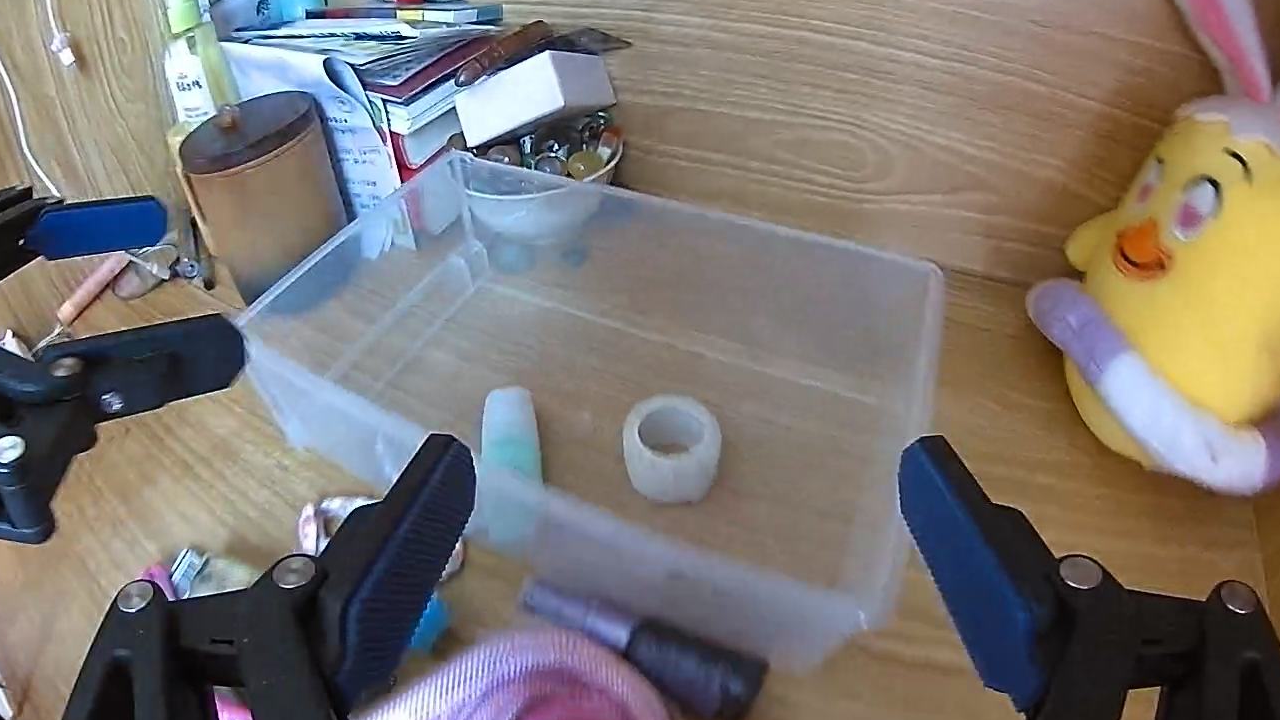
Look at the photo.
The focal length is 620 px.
If a robot mixed up left and right and fetched what it thought was the right one of the white tape roll near (670, 435) and the yellow plush chick near (1203, 313) in this image, which would it bring, the yellow plush chick near (1203, 313) or the white tape roll near (670, 435)?
=> the white tape roll
If the image is turned a quarter turn clockwise, does the yellow plush chick near (1203, 313) end up lower or higher than the white tape roll near (670, 435)?
=> lower
